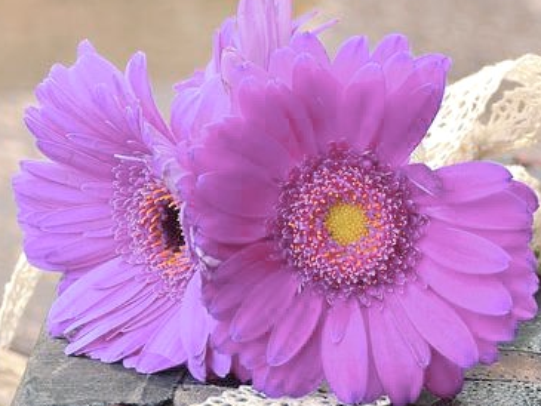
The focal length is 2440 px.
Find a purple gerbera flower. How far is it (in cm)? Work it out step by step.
Position in the image: (354, 228)
Opposite edges: (269, 62), (446, 394)
Size in pixels = √((446 - 269)² + (394 - 62)²) = 376 px
True size ≈ 9.3 cm
Depth = focal length × true size / size in pixels = 2440 × 9.3 / 376 = 60.4 cm
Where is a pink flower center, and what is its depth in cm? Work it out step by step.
Position in the image: (347, 225)
Opposite edges: (304, 163), (393, 288)
Size in pixels = √((393 - 304)² + (288 - 163)²) = 153 px
True size ≈ 3.8 cm
Depth = focal length × true size / size in pixels = 2440 × 3.8 / 153 = 60.6 cm
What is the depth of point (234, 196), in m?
0.590
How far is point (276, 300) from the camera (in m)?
0.599
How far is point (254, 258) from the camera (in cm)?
59.8
